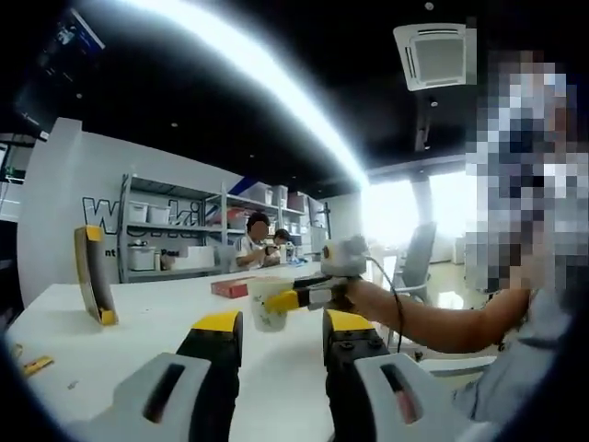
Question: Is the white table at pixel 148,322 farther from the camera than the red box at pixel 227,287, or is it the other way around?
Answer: the red box

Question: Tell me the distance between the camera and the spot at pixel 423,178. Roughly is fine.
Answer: 4.2 m

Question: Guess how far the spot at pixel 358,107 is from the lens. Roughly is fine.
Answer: 2.4 m

